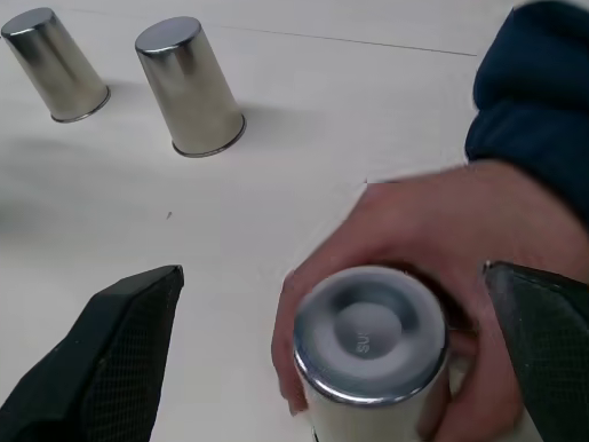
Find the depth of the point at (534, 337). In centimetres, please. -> 8.3 centimetres
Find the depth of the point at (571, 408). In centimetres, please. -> 7.1 centimetres
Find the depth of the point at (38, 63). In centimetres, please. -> 36.1 centimetres
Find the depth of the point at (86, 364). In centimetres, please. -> 6.1 centimetres
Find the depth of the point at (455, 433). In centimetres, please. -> 13.3 centimetres
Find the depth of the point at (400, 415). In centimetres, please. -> 12.1 centimetres
